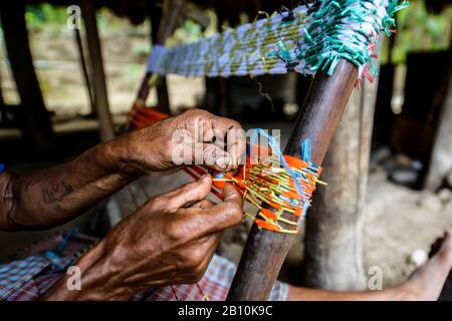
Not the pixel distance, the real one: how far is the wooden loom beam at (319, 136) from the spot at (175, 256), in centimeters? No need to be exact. approximately 26 cm
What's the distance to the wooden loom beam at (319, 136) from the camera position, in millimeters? approximately 517 mm
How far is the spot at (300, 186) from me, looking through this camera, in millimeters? approximately 505 mm
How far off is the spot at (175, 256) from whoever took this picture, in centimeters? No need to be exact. approximately 48 cm
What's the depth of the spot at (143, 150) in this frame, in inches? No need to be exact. approximately 24 in
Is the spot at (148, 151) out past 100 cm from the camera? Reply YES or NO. NO
